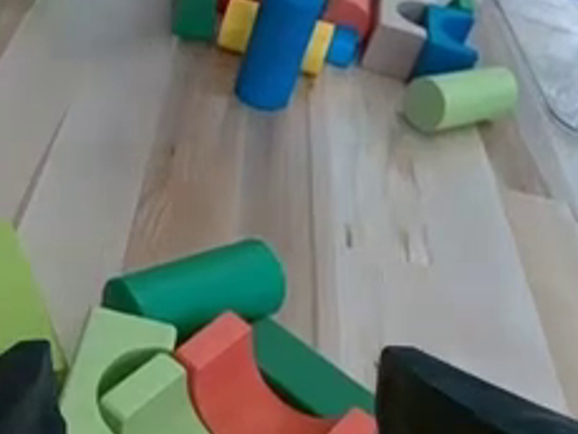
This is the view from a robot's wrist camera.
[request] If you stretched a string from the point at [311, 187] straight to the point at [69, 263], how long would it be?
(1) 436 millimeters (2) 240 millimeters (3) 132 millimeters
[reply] (3) 132 millimeters
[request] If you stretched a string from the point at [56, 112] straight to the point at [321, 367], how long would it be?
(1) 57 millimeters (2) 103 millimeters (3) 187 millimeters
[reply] (3) 187 millimeters
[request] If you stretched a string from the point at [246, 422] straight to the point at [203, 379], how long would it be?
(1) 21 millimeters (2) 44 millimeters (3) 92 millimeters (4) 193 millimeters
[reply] (1) 21 millimeters
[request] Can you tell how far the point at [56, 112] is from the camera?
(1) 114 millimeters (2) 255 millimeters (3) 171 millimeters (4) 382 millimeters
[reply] (4) 382 millimeters
